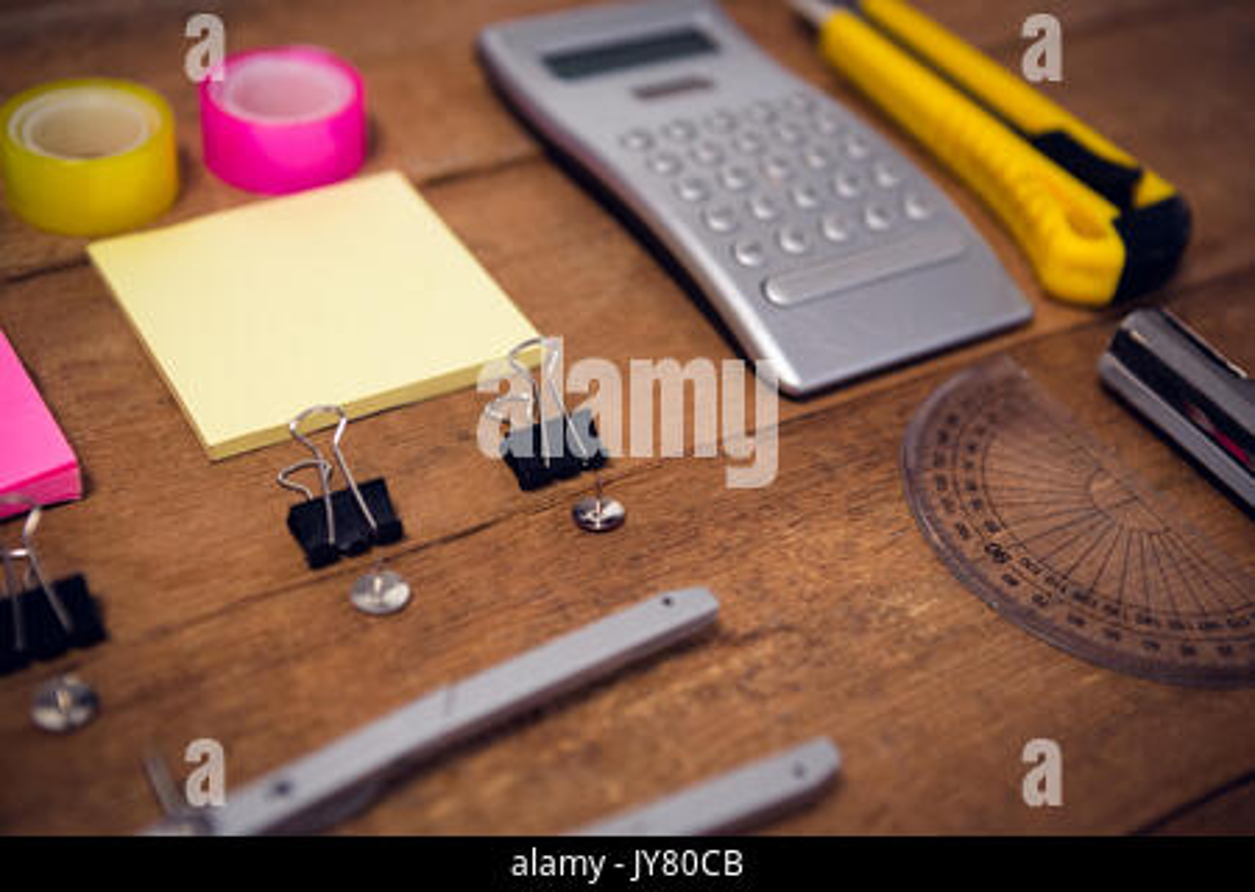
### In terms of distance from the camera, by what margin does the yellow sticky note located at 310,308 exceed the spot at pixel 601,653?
The difference in camera distance, the yellow sticky note located at 310,308 minus the spot at pixel 601,653, is 7.0 centimeters.

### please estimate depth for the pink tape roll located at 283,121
Judging by eye, the pink tape roll located at 283,121 is 45.4 centimeters from the camera.

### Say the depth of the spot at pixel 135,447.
In camera coordinates, the spot at pixel 135,447 has a depth of 40.4 centimeters.

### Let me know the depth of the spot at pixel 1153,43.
The spot at pixel 1153,43 appears at a camera distance of 56.7 centimeters.

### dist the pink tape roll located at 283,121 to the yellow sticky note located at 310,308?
Going straight from the pink tape roll located at 283,121 to the yellow sticky note located at 310,308 covers 5.2 centimeters.

